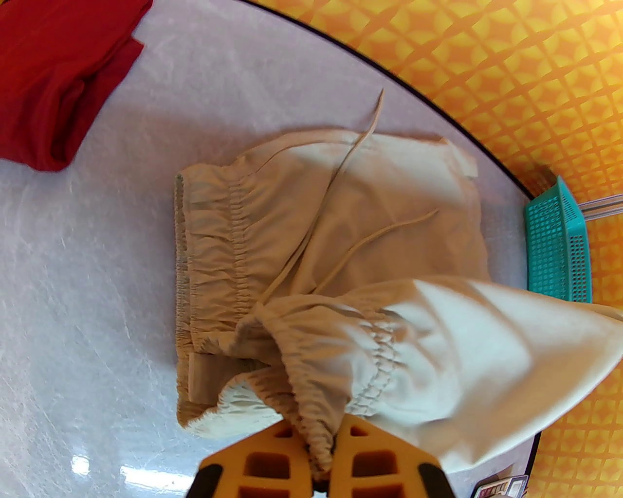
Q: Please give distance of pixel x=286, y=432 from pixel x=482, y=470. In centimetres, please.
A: About 53.8 cm.
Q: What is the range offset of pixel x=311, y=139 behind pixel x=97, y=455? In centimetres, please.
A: About 13.6 cm.
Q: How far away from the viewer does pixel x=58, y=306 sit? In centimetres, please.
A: About 17.2 cm.
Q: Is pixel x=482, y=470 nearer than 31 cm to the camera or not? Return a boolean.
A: False
